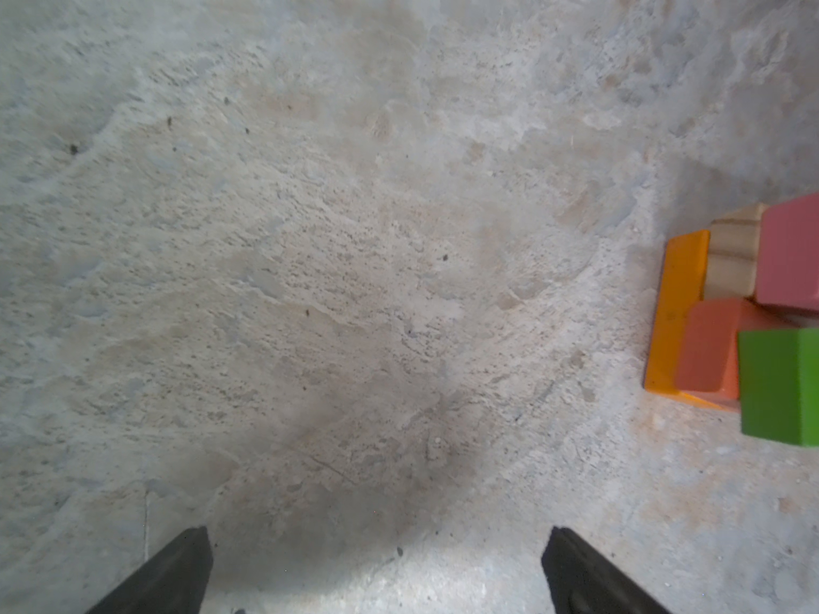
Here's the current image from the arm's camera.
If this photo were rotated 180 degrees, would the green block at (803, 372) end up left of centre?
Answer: Yes
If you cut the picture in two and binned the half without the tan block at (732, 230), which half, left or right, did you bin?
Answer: Left
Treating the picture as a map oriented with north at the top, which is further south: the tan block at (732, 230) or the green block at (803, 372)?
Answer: The green block
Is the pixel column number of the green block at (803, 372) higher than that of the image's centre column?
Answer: Yes
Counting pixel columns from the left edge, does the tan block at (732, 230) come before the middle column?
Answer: No
